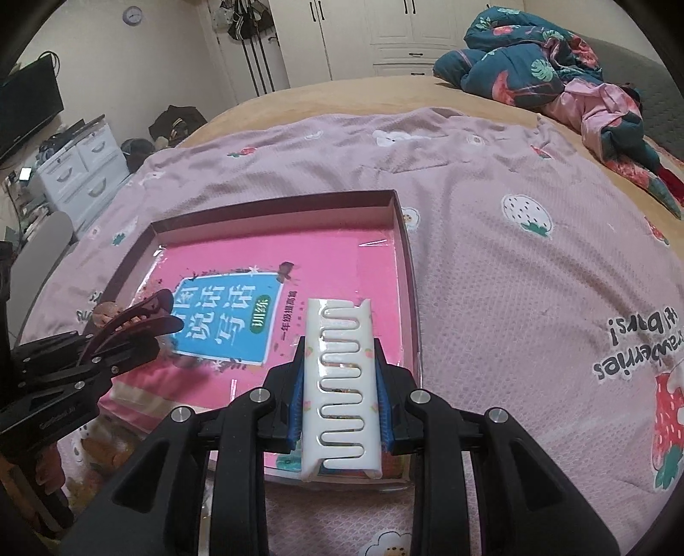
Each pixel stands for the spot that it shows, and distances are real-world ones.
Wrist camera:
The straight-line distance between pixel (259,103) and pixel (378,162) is 104.1 centimetres.
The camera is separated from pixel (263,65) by 214.2 centimetres.
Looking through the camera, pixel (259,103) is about 98.5 centimetres away.
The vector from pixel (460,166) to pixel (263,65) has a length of 313.5 centimetres.
